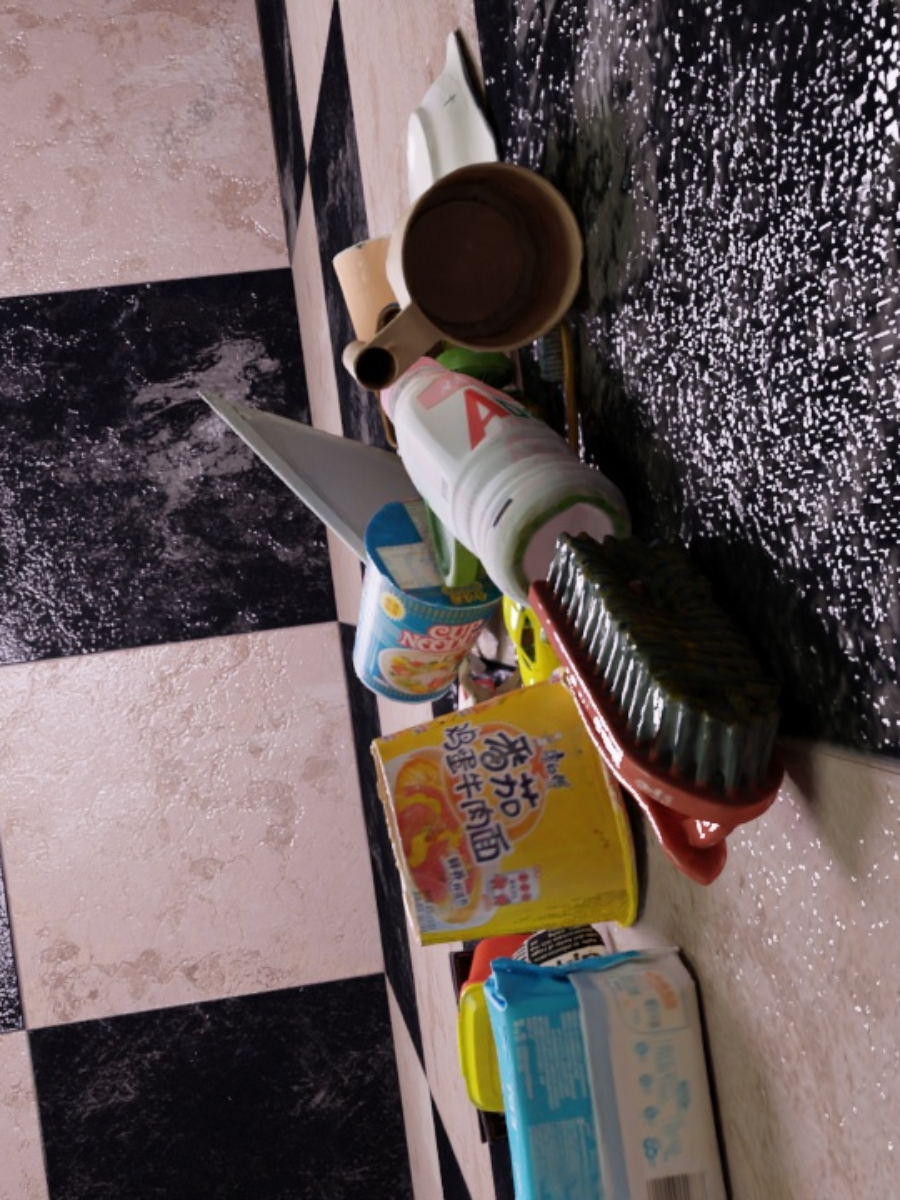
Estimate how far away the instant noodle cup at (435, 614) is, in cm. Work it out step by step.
Edges: (420, 501), (420, 703)
Actual span parallel to the image plane: about 12.9 cm
Span in pixels = 703 - 501 = 202 px
Focal length: about 1530 px
Depth = focal length * actual span / span in pixels = 1530 * 12.9 / 202 = 97.7 cm
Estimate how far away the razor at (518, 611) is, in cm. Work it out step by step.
Edges: (527, 404), (529, 660)
Actual span parallel to the image plane: about 13.3 cm
Span in pixels = sqrt((529 - 527)^2 + (660 - 404)^2) = 256 px
Depth = focal length * actual span / span in pixels = 1530 * 13.3 / 256 = 79.5 cm
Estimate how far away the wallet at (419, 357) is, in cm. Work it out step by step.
Edges: (444, 338), (387, 441)
Actual span parallel to the image plane: about 7.7 cm
Span in pixels = sqrt((444 - 387)^2 + (441 - 338)^2) = 118 px
Depth = focal length * actual span / span in pixels = 1530 * 7.7 / 118 = 99.8 cm
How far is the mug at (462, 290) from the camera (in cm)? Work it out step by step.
Edges: (352, 376), (556, 189)
Actual span parallel to the image plane: about 13.3 cm
Span in pixels = sqrt((556 - 352)^2 + (376 - 189)^2) = 277 px
Depth = focal length * actual span / span in pixels = 1530 * 13.3 / 277 = 73.5 cm
